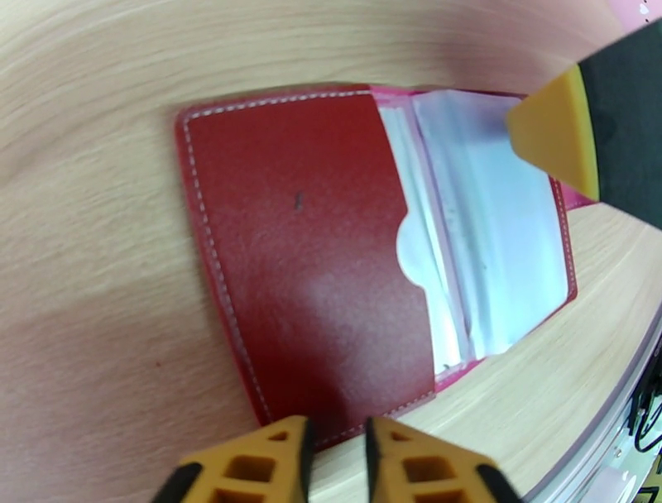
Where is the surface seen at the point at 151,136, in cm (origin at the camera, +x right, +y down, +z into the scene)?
(-5.0, -3.4, 8.2)

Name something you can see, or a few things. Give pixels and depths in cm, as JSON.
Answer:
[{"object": "card holder", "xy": [306, 273], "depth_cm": 9.2}]

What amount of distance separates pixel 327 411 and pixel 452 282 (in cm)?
5.7

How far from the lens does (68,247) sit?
0.073m

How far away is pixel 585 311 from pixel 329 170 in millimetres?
173

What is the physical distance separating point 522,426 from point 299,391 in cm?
12.4

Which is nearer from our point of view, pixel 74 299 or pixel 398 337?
pixel 74 299

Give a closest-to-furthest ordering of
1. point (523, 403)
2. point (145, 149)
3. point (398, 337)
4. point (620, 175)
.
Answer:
point (620, 175), point (145, 149), point (398, 337), point (523, 403)

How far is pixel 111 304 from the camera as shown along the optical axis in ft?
0.257

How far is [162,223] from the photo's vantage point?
8.4cm

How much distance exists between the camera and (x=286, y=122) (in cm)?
8.9

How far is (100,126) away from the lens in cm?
7.6

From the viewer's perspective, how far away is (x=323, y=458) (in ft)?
0.329

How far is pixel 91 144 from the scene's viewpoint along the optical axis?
7.5cm

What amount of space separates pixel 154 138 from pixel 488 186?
11.0 centimetres

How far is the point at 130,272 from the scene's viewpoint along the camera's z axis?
81 millimetres

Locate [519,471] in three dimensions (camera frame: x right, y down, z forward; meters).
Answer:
(0.104, 0.119, 0.142)

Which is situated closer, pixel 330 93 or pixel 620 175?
pixel 620 175
